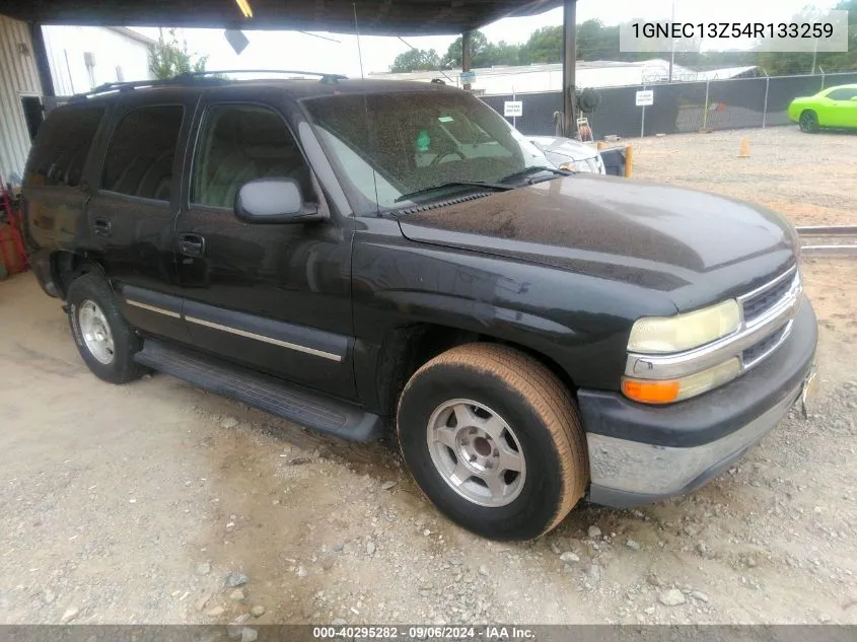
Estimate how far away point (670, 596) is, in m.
2.50
